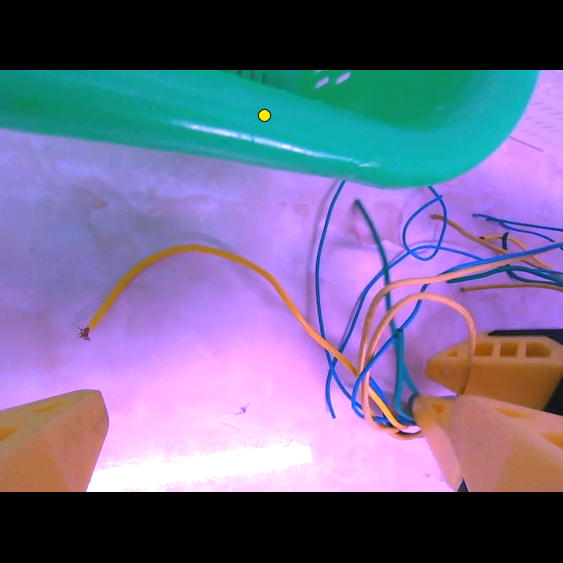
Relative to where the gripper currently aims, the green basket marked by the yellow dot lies 0.3 centimeters left and 7.2 centimeters up.
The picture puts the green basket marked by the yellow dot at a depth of 5.9 centimeters.
